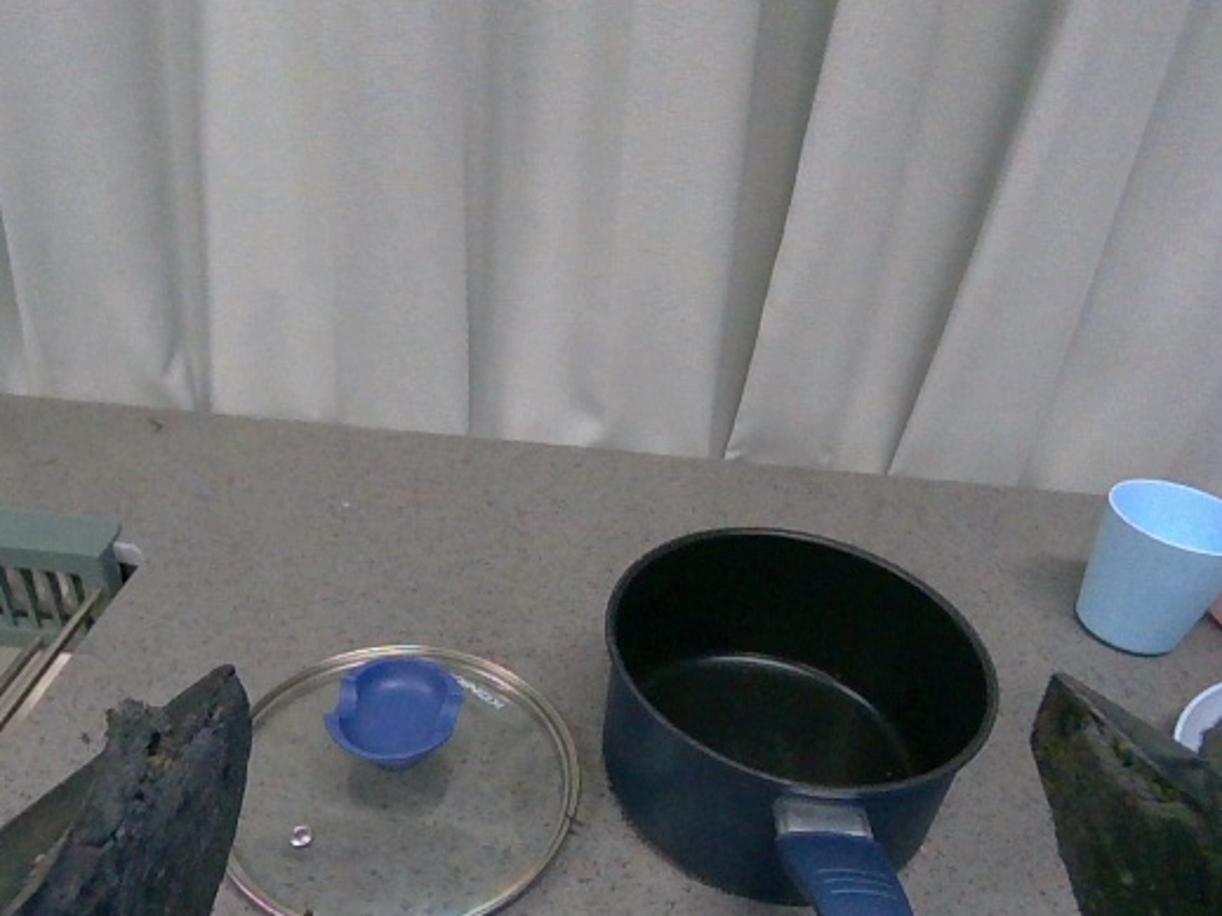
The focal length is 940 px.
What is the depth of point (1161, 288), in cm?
62.1
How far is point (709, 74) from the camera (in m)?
0.557
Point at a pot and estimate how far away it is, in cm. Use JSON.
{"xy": [801, 698], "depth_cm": 49.4}
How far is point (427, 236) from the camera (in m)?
0.634
